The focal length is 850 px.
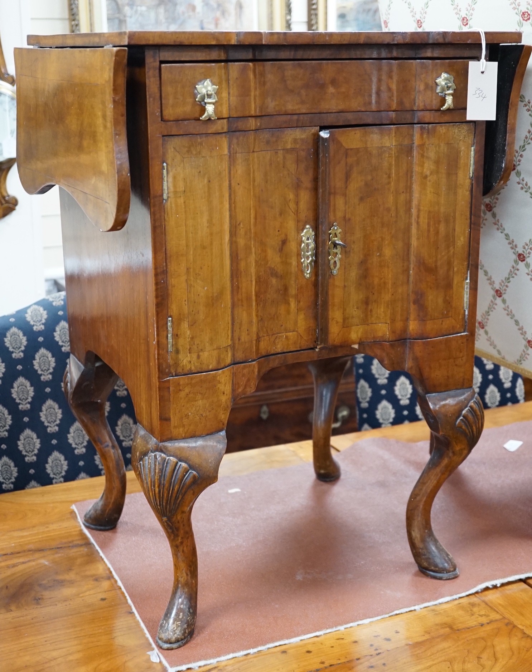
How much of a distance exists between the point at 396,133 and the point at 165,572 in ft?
2.62

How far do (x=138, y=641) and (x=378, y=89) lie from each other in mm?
874

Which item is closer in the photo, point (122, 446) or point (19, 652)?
point (19, 652)

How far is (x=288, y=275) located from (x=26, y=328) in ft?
2.24

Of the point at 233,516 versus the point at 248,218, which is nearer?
the point at 248,218

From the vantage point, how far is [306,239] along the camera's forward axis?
122 centimetres

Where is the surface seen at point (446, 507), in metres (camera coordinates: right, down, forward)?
(0.35, 0.33, 1.63)

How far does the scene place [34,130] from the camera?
1335 millimetres

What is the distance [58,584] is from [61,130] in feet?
2.37

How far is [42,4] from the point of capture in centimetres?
224

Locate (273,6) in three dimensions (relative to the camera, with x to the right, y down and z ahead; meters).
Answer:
(0.02, -0.95, 2.43)

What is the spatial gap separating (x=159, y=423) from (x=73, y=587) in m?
0.38

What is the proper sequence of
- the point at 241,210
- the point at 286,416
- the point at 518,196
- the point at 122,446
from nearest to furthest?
the point at 241,210
the point at 518,196
the point at 122,446
the point at 286,416

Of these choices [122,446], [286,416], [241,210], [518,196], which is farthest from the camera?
[286,416]

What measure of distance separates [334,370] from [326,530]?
35 centimetres

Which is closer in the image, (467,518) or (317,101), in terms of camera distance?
(317,101)

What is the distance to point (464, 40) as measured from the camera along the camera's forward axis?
124 cm

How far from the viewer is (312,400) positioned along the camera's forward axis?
2.35 metres

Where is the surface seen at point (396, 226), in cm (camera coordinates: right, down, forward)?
(20, -17, 128)

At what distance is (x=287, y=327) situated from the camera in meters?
1.25

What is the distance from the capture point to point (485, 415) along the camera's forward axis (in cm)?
207

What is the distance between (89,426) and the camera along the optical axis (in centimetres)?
155

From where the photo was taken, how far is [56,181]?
1.28 meters
